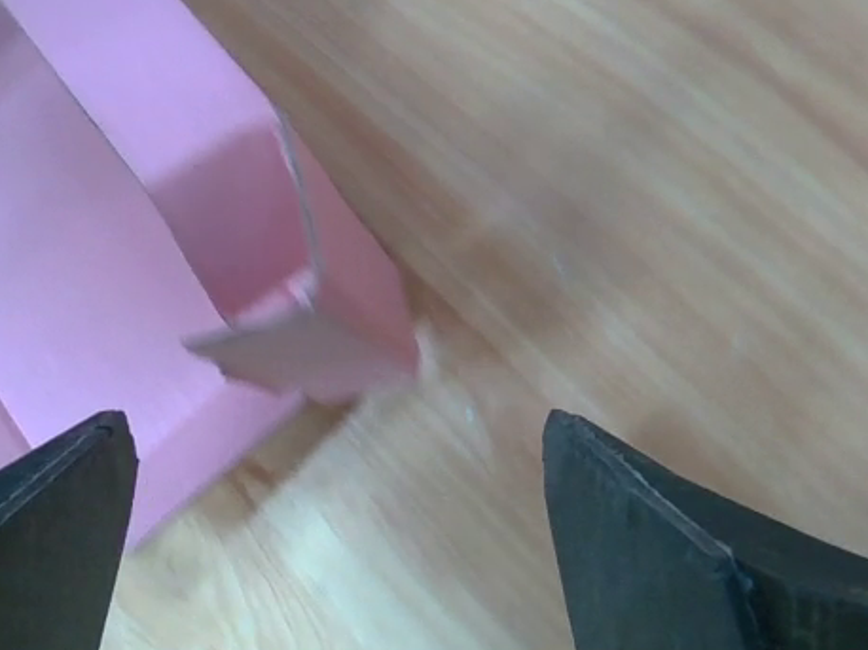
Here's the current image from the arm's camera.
The approach depth from the fingertips to the pink paper box at (107, 254) is about 3.3 inches.
